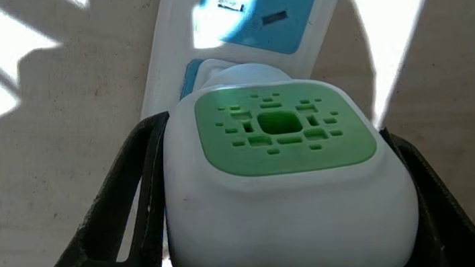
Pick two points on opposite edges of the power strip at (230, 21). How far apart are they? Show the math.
Actual size ≈ 6.5 cm
Edges: (159, 8), (322, 40)
Size in pixels = sqrt((322 - 159)^2 + (40 - 8)^2) = 166 px
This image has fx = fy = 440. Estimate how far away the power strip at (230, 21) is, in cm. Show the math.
Distance from the camera = focal length * actual size / size in pixels = 440 * 6.5 / 166 = 17.2 cm
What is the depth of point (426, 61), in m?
0.19
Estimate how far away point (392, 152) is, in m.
0.09
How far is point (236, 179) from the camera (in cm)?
8.0
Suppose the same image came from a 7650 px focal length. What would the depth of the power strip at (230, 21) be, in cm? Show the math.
Distance from the camera = focal length * actual size / size in pixels = 7650 * 6.5 / 166 = 299.5 cm
